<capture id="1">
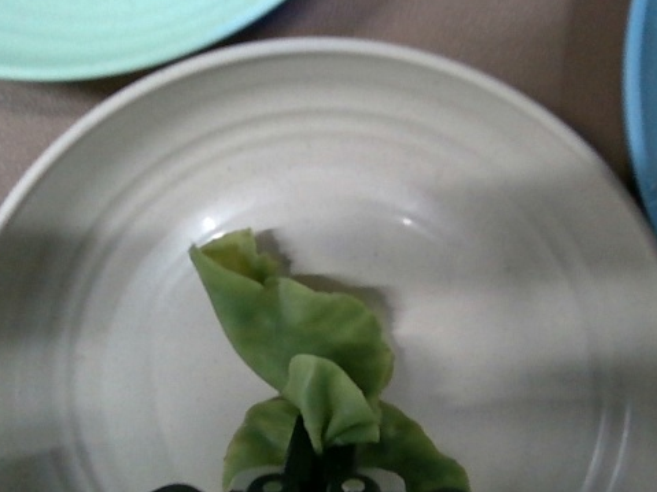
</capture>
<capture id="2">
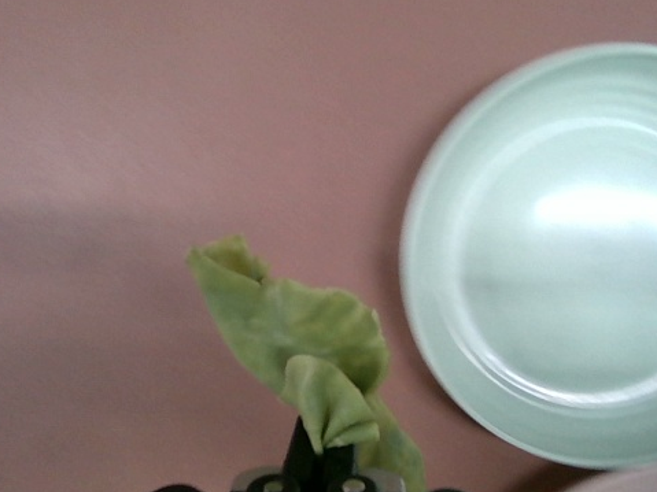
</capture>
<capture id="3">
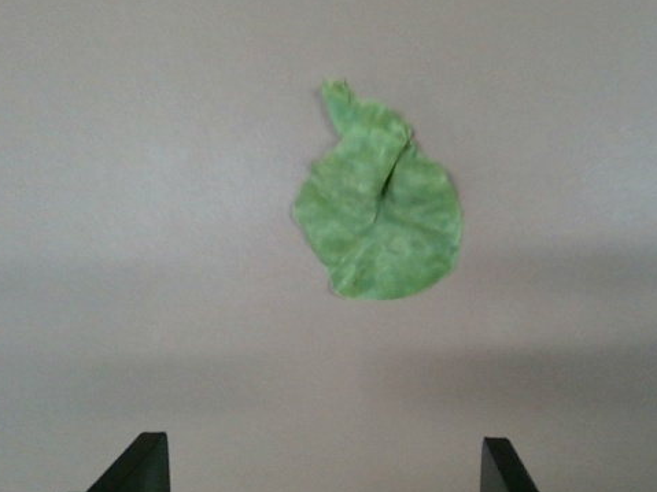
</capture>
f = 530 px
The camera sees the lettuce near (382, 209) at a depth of 14 in.
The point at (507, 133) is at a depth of 14 in.
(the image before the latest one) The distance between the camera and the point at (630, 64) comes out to 9 in.
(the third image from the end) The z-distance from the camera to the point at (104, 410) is 6 in.
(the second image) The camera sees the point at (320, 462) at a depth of 5 in.
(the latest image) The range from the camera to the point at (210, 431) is 15 in.
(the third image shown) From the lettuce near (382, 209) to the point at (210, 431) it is 8 in.
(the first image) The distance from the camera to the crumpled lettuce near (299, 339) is 6 in.
